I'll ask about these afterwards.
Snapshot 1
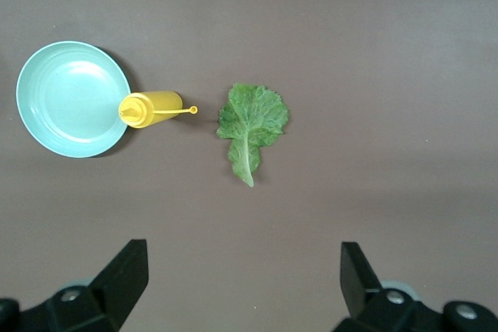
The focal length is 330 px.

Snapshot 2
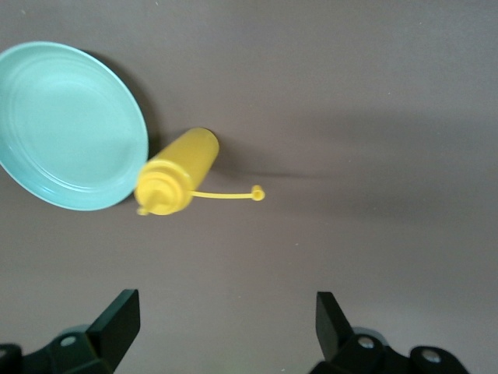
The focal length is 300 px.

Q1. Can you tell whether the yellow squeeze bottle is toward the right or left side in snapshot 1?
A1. left

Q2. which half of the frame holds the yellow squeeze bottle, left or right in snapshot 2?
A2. left

